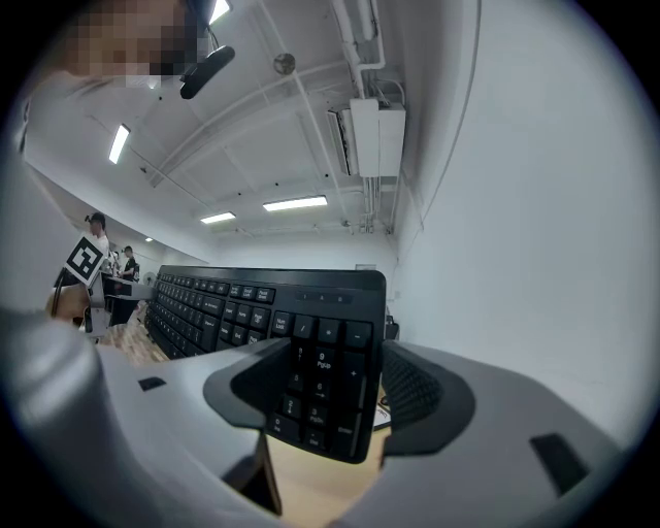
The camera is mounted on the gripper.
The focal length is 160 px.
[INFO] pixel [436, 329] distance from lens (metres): 1.1
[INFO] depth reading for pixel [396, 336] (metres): 2.5
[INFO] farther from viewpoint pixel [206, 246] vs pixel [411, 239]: pixel [206, 246]
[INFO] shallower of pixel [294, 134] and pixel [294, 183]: pixel [294, 134]
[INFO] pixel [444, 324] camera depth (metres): 0.9
